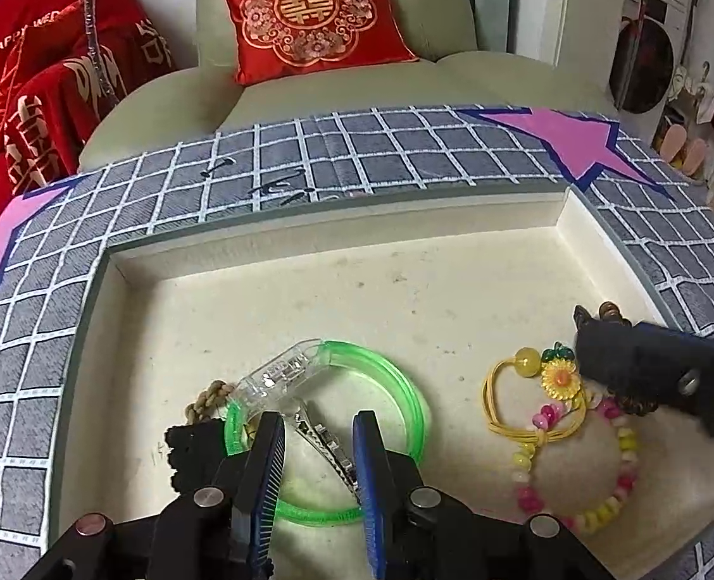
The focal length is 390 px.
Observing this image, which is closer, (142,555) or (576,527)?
(142,555)

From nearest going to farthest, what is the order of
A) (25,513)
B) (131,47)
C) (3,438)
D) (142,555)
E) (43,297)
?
(142,555), (25,513), (3,438), (43,297), (131,47)

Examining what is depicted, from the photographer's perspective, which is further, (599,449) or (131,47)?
(131,47)

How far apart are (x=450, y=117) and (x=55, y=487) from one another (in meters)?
0.417

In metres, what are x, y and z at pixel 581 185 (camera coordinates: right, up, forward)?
(0.194, 0.093, 0.289)

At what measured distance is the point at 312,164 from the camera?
0.297 m

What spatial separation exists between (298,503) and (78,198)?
1.106ft

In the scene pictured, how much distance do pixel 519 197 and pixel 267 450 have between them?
0.206 m

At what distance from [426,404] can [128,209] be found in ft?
0.874

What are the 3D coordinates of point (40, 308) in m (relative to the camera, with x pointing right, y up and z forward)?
(-0.217, -0.008, 0.205)

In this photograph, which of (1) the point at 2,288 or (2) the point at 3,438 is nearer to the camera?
(2) the point at 3,438

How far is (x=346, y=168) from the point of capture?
0.954 feet

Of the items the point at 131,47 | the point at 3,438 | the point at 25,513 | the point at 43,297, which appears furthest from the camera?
the point at 131,47

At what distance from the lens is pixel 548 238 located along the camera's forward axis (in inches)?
9.43

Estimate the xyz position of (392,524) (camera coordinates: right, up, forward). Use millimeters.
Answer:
(9, -49, 72)

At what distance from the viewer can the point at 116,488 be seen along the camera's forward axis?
131 millimetres

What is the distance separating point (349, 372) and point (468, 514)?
10.8cm

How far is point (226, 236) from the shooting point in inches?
8.04

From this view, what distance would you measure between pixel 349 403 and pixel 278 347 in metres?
0.045

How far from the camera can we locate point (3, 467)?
0.130 m

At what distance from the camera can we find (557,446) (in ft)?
0.484

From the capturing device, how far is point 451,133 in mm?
335

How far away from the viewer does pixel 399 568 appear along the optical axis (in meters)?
0.062
